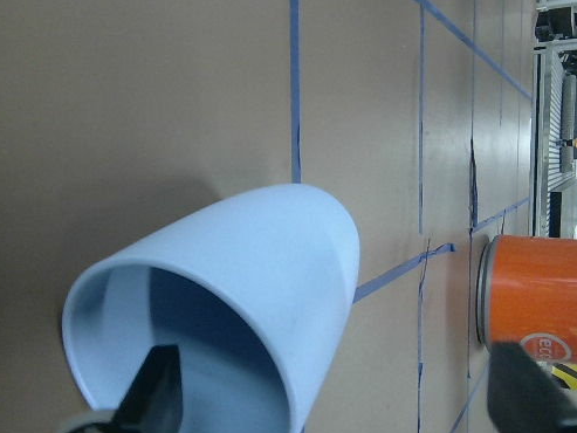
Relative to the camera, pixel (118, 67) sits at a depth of 190 millimeters.
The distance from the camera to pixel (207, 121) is 233 millimeters.
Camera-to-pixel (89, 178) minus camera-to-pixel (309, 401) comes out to 25 millimeters.
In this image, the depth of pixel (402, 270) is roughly 471 millimeters.
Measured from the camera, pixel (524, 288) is 733 millimeters away.
